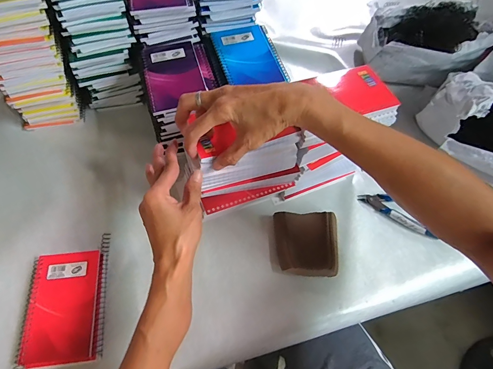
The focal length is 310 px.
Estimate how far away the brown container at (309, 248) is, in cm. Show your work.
Edges: (274, 244), (337, 244)
Real span ~ 9.0 cm
Span in pixels = 337 - 274 = 63 px
Distance from the camera = focal length * real span / span in pixels = 310 * 9.0 / 63 = 44.3 cm
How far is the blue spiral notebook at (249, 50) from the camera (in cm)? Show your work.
Edges: (210, 34), (289, 80)
Real span ~ 14.0 cm
Span in pixels = sqrt((289 - 210)**2 + (80 - 34)**2) = 91 px
Distance from the camera = focal length * real span / span in pixels = 310 * 14.0 / 91 = 47.7 cm
